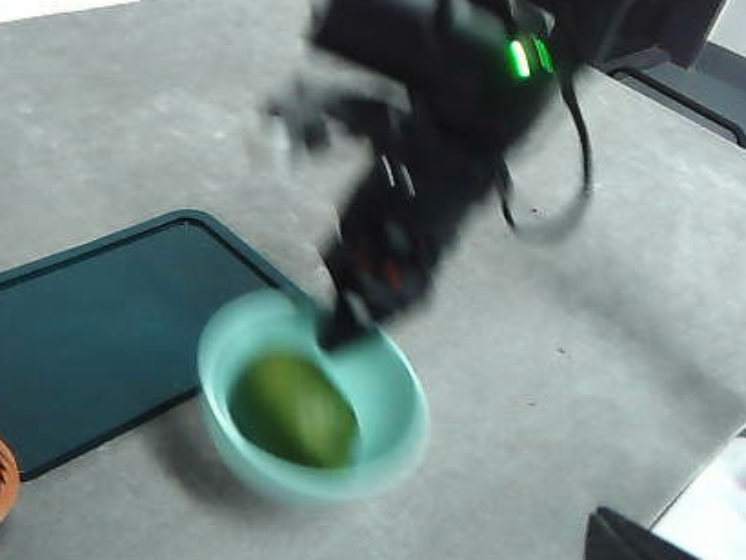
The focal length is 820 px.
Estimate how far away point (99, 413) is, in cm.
51.9
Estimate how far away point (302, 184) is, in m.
0.763
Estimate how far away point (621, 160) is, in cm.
91.0
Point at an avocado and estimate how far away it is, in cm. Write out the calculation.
Position in the image: (295, 411)
Endpoints: (239, 375), (354, 444)
Apparent size = sqrt((354 - 239)**2 + (444 - 375)**2) = 134 px
Physical size ~ 7.6 cm
Depth = focal length * physical size / apparent size = 820 * 7.6 / 134 = 46.5 cm
